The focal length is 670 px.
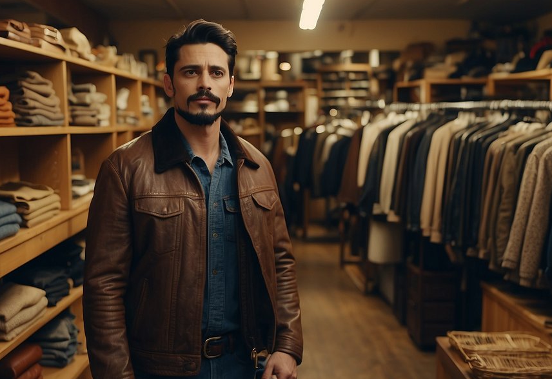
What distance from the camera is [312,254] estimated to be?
8087mm

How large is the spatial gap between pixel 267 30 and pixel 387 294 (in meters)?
4.20

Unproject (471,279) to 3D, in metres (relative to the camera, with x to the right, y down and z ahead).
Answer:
(1.34, 0.62, 4.67)

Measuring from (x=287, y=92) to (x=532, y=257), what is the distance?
694cm

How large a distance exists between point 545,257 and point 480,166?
82 centimetres

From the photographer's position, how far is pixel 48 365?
297 centimetres

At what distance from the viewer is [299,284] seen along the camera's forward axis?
21.6ft

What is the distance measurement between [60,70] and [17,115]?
1.44 feet

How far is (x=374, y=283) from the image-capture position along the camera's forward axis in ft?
21.0

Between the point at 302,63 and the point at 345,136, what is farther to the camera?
the point at 302,63

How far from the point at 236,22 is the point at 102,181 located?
7179 mm

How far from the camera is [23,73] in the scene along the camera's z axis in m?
2.91

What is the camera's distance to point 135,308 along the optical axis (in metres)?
1.72

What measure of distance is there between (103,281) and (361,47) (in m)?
7.55

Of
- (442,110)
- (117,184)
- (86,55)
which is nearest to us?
(117,184)

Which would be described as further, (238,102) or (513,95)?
(238,102)

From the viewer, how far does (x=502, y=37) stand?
8191 millimetres

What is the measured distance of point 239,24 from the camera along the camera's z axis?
340 inches

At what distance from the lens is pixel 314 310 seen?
574 centimetres

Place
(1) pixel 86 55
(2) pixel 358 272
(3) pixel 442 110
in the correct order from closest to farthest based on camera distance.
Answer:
(1) pixel 86 55
(3) pixel 442 110
(2) pixel 358 272

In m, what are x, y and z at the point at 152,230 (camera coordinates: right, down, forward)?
(-0.32, 0.11, 1.71)

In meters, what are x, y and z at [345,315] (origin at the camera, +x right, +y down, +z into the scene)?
(0.58, 1.06, 5.61)

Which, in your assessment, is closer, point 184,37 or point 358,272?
point 184,37
